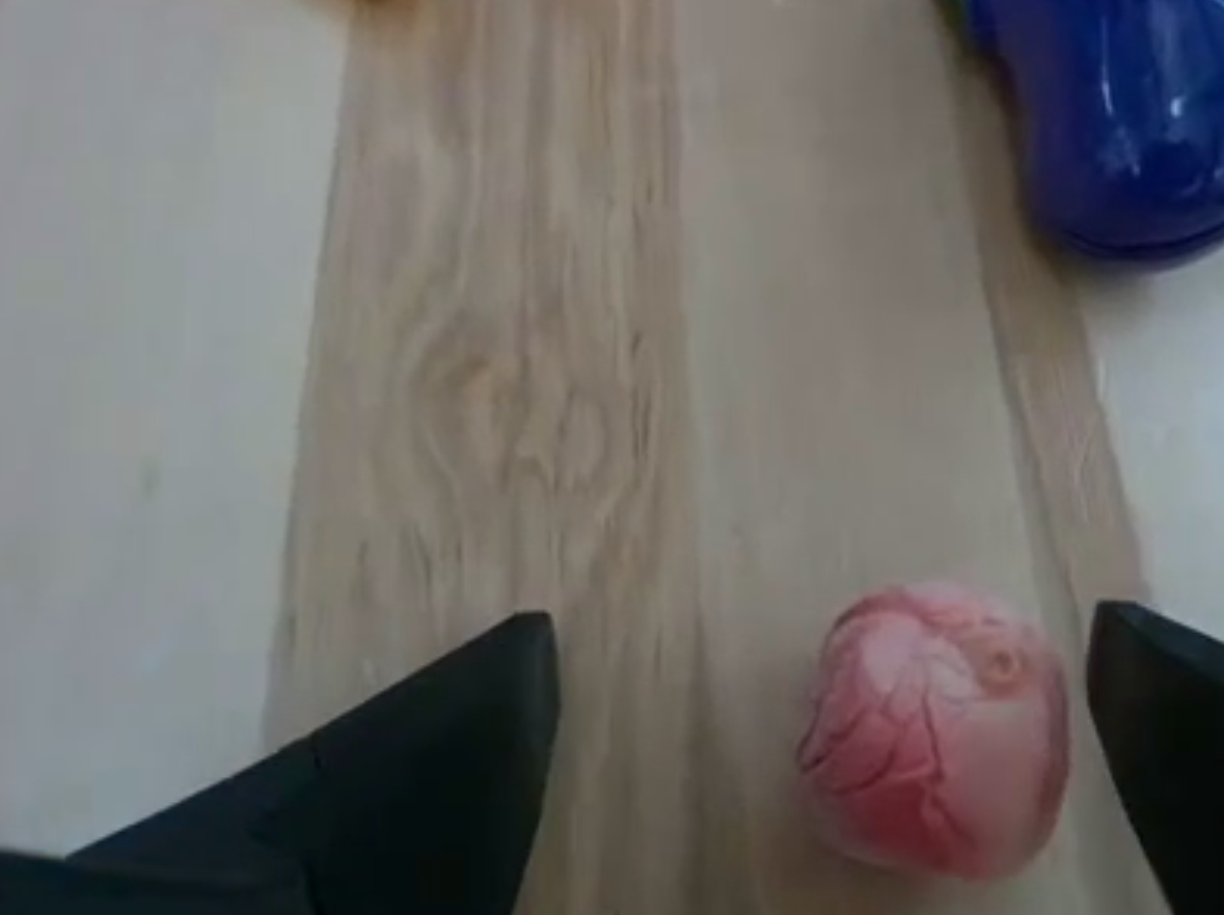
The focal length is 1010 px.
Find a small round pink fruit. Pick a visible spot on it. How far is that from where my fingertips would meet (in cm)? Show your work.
Where the fingertips would meet: pixel (817, 653), depth ≈ 11.0 cm
Small round pink fruit: pixel (939, 729), depth ≈ 9.8 cm
Ahead = object depth - fingertip depth = 9.8 - 11.0 = -1.2 cm
Right of the fingertips ≈ 1.1 cm
Down from the fingertips ≈ 0.5 cm
Distance = sqrt(ahead^2 + right^2 + down^2) = sqrt((-1.2)^2 + 1.1^2 + 0.5^2) = 1.7 cm
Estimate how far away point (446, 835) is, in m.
0.076
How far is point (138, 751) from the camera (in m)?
0.101
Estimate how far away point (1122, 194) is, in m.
0.133
